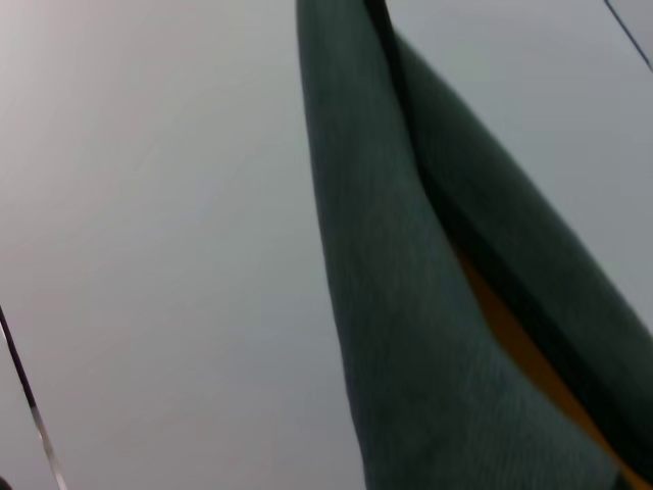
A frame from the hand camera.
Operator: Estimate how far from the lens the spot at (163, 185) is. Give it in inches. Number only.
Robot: 18.4
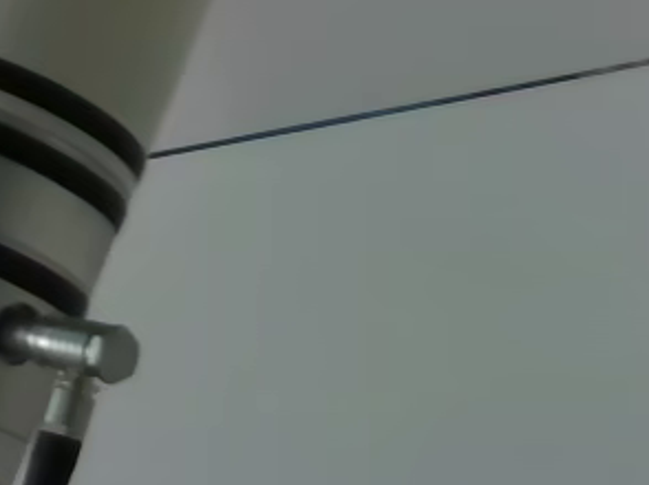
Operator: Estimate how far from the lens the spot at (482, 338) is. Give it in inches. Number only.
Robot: 24.7
